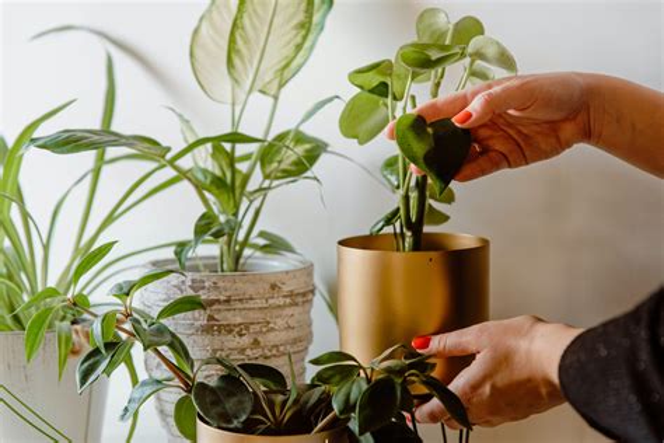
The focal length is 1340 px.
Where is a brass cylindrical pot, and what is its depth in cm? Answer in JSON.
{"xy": [411, 292], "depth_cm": 114.6}
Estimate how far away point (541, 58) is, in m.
1.328
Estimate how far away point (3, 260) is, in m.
1.286
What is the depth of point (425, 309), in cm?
114.6
